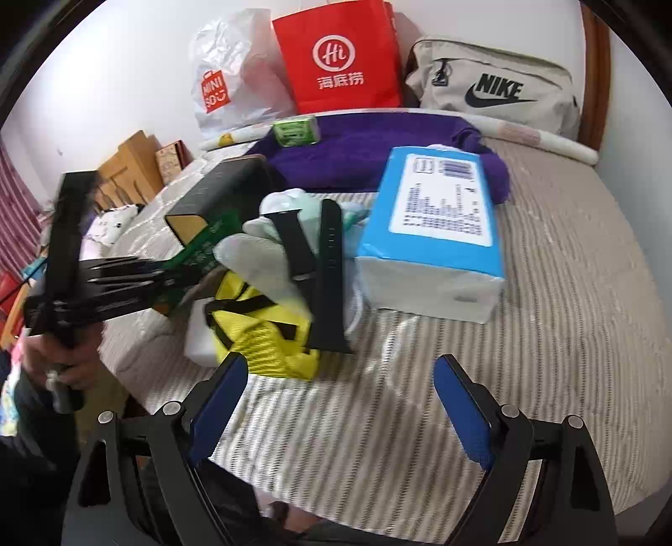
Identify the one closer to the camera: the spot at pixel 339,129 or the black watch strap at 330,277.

the black watch strap at 330,277

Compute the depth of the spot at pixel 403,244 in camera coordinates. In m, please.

around 0.145 metres

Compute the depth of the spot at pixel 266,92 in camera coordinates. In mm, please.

around 432 millimetres

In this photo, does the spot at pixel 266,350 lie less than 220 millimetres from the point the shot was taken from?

yes

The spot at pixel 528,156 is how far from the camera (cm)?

around 30.3 centimetres

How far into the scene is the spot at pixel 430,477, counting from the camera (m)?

around 0.117 metres

